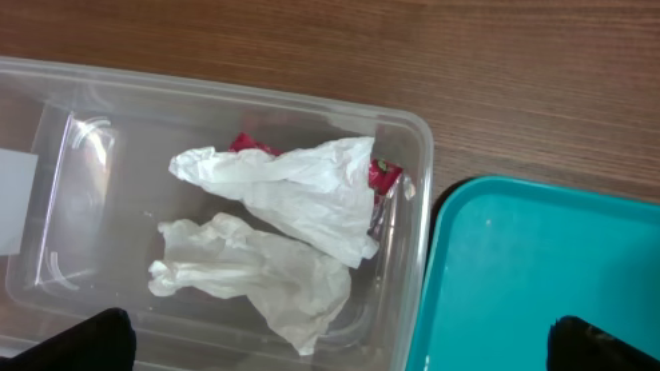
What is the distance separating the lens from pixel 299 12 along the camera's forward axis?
382 mm

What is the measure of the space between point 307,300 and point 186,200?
0.14 m

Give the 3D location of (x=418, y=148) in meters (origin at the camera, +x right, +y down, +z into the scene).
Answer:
(0.054, -0.023, 0.263)

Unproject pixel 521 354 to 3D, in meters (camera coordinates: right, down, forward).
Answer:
(0.154, 0.135, 0.343)

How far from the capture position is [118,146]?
1.258ft

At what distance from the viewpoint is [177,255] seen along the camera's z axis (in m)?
0.34

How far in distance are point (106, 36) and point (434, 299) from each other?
371 mm

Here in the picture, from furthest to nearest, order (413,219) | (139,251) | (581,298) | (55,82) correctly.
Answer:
1. (139,251)
2. (581,298)
3. (55,82)
4. (413,219)

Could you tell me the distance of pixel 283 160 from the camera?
32.1cm

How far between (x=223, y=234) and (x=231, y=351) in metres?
0.10

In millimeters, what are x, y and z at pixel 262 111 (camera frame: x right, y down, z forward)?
(-46, -51, 298)

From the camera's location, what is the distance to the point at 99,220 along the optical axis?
1.249ft

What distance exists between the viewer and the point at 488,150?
359mm

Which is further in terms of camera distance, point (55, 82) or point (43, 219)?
point (43, 219)

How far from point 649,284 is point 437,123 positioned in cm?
21.4

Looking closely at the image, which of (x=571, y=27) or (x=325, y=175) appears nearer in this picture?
(x=325, y=175)

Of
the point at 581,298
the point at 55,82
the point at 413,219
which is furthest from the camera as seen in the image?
the point at 581,298

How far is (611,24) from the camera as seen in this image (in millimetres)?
357

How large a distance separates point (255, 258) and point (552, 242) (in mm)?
238

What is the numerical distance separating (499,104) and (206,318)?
0.30 meters

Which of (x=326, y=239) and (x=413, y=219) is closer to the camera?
(x=413, y=219)

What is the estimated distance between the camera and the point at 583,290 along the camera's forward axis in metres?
0.34

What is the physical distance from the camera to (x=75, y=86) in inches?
12.17
